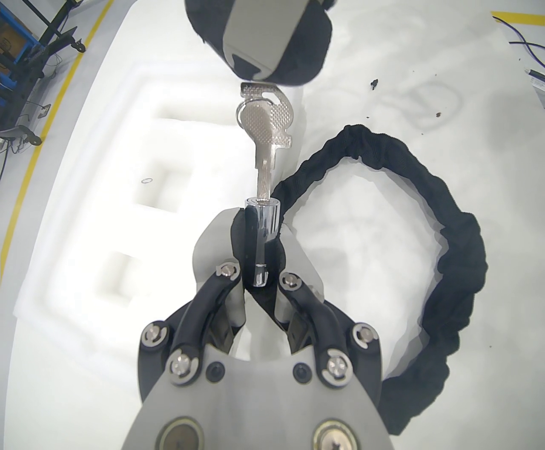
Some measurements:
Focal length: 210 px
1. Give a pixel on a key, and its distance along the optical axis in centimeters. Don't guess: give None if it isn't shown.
(267,127), 10 centimeters
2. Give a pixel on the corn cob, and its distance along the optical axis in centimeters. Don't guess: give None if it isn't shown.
None
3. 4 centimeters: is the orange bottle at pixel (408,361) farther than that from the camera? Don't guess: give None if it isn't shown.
None
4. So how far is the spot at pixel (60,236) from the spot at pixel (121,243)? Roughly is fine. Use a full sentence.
The estimated distance from the spot at pixel (121,243) to the spot at pixel (60,236) is 8 centimeters.
